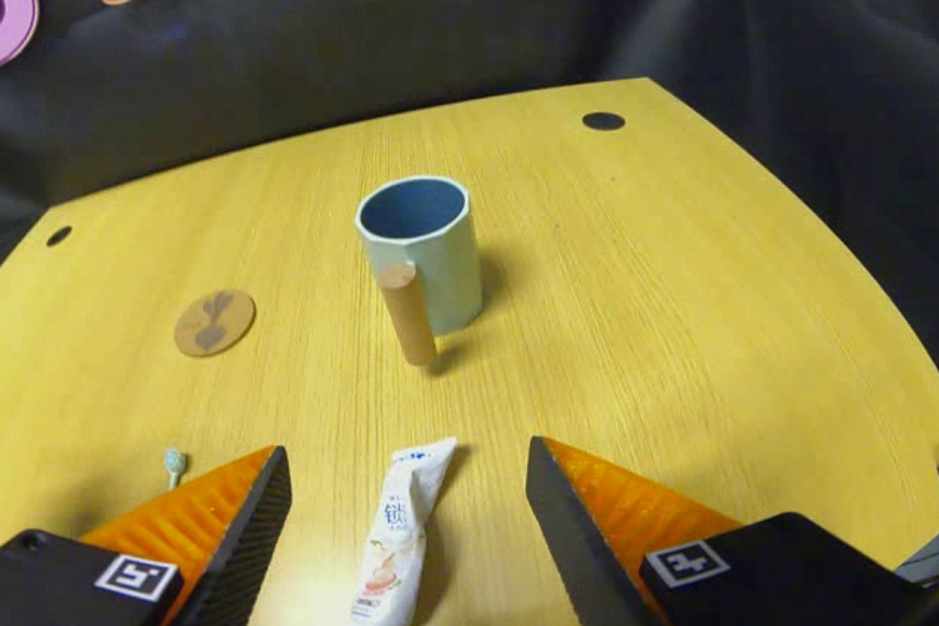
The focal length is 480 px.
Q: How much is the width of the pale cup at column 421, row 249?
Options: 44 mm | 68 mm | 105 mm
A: 68 mm
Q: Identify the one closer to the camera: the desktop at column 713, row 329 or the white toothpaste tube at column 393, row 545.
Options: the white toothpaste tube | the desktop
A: the white toothpaste tube
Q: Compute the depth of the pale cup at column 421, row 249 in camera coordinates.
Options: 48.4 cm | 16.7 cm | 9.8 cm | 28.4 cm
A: 28.4 cm
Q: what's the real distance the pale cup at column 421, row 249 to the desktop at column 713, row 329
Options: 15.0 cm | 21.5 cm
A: 21.5 cm
